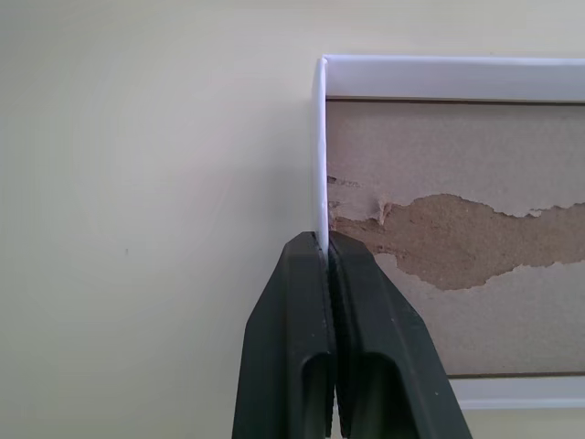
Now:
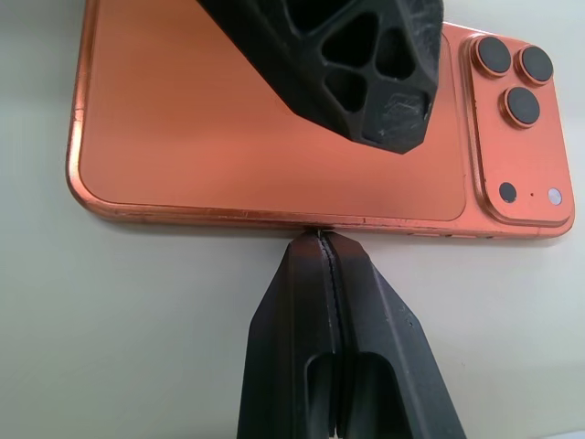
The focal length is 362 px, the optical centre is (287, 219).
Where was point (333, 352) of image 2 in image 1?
on the gripper
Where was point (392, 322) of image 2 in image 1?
on the gripper
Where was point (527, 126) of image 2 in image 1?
out of view
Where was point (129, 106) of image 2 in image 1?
out of view
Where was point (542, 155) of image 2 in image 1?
out of view
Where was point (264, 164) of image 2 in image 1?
out of view
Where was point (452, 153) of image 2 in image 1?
out of view
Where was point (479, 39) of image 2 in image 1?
out of view
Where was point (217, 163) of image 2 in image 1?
out of view
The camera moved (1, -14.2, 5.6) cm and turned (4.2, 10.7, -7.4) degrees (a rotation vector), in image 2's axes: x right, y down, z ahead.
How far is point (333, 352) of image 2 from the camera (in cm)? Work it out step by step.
Match in image 1: it moves with the camera, so can't triangulate
Depth by eye ≈ 5.6 cm
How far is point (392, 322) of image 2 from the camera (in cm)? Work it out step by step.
Match in image 1: it moves with the camera, so can't triangulate
Depth by eye ≈ 6.2 cm
